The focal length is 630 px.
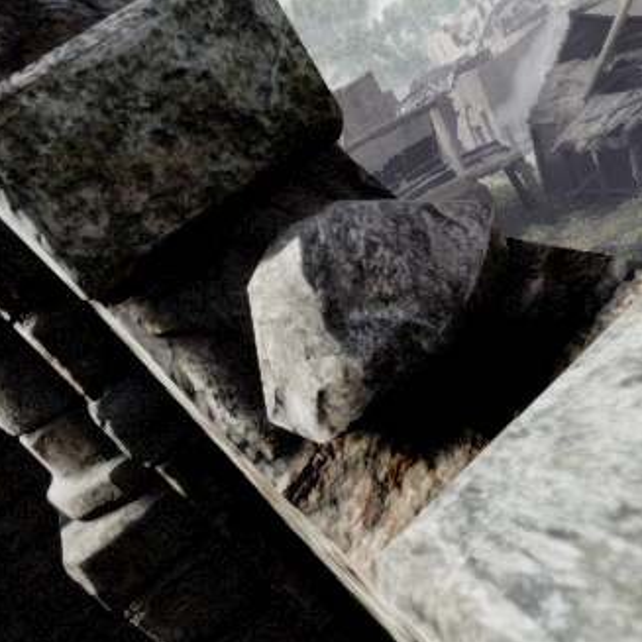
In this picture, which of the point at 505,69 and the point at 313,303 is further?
the point at 505,69

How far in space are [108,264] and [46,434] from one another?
1.31 m

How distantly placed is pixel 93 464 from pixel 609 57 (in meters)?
34.8

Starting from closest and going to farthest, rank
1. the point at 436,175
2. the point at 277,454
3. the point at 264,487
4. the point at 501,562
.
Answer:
the point at 501,562
the point at 277,454
the point at 264,487
the point at 436,175

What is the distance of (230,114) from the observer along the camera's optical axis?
5.48 feet

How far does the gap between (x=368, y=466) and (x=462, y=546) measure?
50cm

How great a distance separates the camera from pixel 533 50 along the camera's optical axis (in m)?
67.1

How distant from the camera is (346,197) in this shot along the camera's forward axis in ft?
5.78

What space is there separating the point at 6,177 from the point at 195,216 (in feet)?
1.32

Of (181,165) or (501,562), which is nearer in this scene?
(501,562)

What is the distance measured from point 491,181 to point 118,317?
46.5 metres

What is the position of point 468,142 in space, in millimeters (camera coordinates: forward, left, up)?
(71712, -16175, 18595)

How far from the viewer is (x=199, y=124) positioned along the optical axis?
1.64 meters

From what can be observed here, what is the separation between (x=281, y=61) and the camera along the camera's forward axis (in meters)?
1.71

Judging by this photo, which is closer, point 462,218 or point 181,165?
point 462,218

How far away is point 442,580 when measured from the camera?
76 cm

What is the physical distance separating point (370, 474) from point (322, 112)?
38.5 inches

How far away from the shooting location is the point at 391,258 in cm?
126

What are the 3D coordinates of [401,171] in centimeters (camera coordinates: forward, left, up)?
(3792, -474, 817)

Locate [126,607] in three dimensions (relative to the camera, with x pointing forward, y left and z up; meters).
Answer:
(2.50, 0.81, -1.20)

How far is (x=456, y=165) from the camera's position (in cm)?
2975

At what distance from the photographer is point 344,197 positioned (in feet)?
5.78

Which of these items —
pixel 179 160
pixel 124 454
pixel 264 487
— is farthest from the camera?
pixel 124 454
